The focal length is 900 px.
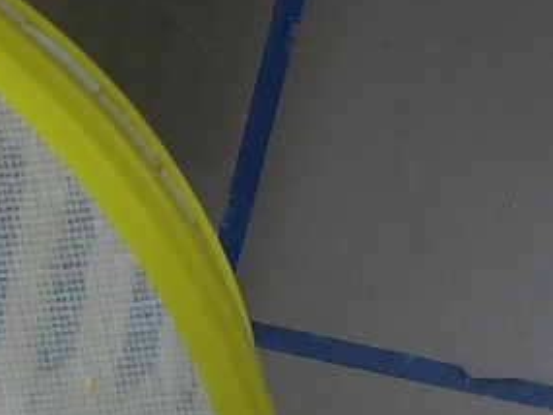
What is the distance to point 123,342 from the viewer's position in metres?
0.195

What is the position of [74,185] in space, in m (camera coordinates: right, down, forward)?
(-0.044, -0.005, 0.194)

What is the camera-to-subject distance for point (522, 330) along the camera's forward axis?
0.367m

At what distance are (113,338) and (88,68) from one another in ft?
0.227

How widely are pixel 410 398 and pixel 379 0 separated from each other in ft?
0.514

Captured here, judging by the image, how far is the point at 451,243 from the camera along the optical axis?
35.5cm

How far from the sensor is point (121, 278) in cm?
19.5

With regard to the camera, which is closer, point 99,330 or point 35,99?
point 35,99

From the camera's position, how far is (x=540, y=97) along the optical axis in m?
0.348

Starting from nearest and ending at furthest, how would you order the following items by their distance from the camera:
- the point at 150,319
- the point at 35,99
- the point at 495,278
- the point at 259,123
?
the point at 35,99
the point at 150,319
the point at 259,123
the point at 495,278

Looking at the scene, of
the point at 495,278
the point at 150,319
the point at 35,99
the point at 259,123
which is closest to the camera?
the point at 35,99

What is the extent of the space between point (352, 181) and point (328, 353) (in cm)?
6.9

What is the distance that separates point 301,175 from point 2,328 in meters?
0.165

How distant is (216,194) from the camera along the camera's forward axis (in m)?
0.338

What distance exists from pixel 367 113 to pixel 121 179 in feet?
0.719

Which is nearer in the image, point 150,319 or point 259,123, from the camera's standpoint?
point 150,319

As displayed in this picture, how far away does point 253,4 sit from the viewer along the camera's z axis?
0.325 metres

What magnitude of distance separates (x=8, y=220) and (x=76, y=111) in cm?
7.6

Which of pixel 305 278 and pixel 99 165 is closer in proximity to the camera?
pixel 99 165

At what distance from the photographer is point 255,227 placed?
34.3 centimetres

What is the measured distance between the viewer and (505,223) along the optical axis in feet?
1.171

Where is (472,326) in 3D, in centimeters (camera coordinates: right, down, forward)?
(7.7, 4.7, 36.4)

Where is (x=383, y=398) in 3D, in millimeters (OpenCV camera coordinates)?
(42, 77, 366)
